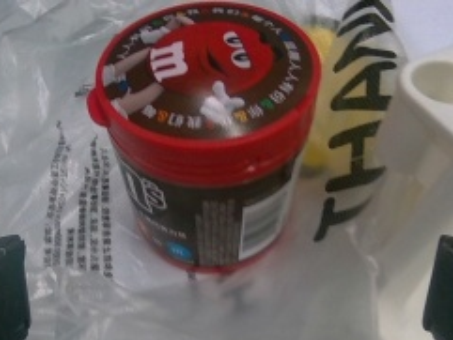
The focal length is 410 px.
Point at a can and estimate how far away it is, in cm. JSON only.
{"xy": [202, 96], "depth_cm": 10.6}
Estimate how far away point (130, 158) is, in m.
0.116
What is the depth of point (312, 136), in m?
0.169
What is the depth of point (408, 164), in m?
0.105
